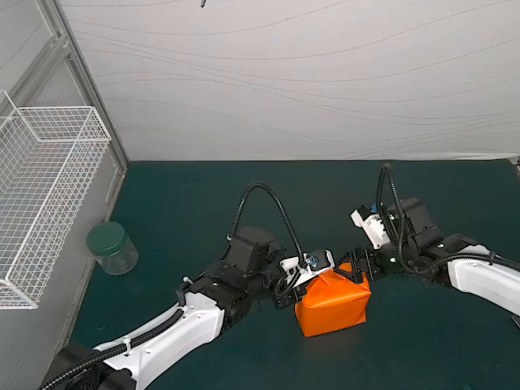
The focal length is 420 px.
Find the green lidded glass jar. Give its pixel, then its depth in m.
(117, 253), 0.940 m
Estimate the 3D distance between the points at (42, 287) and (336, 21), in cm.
76.3
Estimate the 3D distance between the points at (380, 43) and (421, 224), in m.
0.488
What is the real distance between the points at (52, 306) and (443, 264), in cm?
83.1
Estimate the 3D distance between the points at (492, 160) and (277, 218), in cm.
85.4
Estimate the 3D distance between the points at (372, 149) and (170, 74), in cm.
58.3
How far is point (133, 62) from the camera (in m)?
1.017
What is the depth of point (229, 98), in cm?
110.3
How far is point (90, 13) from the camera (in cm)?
93.5
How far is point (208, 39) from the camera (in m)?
0.978
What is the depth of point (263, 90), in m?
1.105
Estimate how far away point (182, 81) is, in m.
1.068
